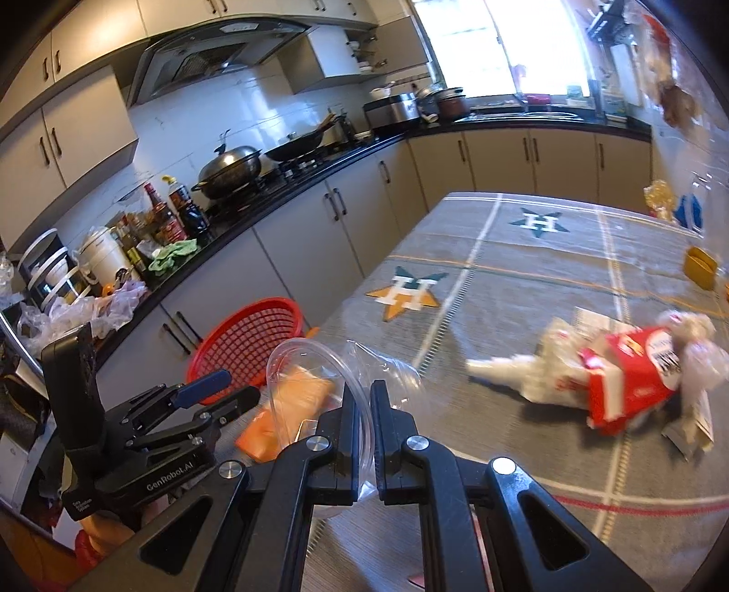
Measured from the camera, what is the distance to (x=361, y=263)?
132.4 cm

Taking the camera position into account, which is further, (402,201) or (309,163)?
(402,201)

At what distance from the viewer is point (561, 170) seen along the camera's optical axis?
0.997 m

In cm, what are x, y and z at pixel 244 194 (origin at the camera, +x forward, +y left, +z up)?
(105.9, 49.7, 52.0)

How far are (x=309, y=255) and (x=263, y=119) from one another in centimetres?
97.2

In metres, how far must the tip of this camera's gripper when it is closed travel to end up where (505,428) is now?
0.138

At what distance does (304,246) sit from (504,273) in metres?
0.849

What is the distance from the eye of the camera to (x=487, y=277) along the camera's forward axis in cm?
32.4

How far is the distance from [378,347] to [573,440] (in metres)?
0.213

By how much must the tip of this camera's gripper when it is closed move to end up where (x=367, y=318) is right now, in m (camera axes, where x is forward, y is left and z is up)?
(0.204, -0.009, 0.032)

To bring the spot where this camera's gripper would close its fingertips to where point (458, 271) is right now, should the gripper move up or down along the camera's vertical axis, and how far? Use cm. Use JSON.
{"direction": "up", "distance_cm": 9.3}

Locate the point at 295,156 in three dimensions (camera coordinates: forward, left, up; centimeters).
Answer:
(120.0, 31.8, 78.5)

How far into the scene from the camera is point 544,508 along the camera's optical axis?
0.045 m

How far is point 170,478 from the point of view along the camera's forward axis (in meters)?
0.109

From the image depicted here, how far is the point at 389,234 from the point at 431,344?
1.266 metres

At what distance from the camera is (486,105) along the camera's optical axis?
1373mm

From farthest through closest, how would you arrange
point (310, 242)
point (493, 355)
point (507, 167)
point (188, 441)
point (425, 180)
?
point (425, 180) → point (507, 167) → point (310, 242) → point (493, 355) → point (188, 441)

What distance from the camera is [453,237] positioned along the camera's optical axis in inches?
16.39

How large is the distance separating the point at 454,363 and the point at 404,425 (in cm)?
17.5

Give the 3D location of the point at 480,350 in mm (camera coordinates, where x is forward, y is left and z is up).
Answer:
(249, -116, -34)

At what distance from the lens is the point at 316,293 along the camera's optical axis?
113.3 centimetres

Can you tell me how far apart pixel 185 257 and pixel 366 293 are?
68.8cm

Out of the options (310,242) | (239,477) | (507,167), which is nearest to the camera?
(239,477)

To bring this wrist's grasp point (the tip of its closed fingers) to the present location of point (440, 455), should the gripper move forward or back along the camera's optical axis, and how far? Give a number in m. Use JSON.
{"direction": "back", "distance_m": 0.058}

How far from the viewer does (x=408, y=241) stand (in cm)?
44.8

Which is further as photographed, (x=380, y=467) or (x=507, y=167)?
(x=507, y=167)

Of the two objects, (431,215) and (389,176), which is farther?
(389,176)
